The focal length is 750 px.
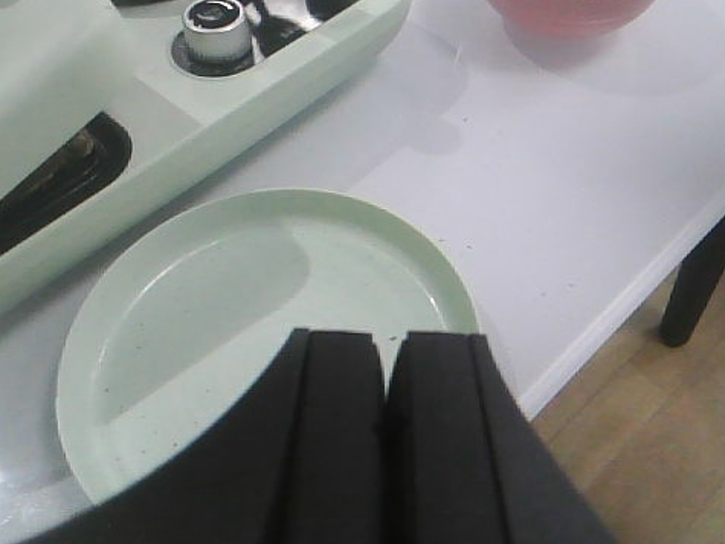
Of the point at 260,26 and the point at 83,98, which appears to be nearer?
the point at 83,98

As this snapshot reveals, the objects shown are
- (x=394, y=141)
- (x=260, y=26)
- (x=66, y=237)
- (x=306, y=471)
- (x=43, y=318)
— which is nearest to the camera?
(x=306, y=471)

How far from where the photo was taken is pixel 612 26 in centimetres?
44.3

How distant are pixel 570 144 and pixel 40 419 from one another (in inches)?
12.30

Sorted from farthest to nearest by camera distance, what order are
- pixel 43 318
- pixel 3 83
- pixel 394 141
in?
pixel 394 141 > pixel 43 318 > pixel 3 83

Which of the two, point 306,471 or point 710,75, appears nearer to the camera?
point 306,471

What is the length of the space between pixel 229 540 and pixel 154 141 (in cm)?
31.6

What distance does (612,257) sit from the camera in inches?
15.24

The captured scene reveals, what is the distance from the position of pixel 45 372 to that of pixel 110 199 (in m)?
0.086

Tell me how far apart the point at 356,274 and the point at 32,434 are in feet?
0.529

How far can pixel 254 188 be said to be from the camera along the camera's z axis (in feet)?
1.374

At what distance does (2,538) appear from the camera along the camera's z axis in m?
0.318

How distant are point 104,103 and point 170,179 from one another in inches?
2.40

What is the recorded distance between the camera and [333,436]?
90 millimetres

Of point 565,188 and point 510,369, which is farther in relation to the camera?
point 565,188

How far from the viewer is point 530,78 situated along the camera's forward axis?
468 mm

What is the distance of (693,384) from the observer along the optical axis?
1.273 metres

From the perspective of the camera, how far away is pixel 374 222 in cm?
38.4

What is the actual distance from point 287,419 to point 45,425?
29.0 cm

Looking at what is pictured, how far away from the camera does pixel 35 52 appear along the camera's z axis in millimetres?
292

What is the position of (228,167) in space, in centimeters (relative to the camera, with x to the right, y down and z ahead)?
(-7.7, -6.0, 42.7)

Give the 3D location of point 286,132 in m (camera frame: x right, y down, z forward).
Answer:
(-0.046, -0.083, 0.443)

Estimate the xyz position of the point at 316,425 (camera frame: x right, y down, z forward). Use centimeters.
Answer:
(-0.5, 1.8, 9.2)
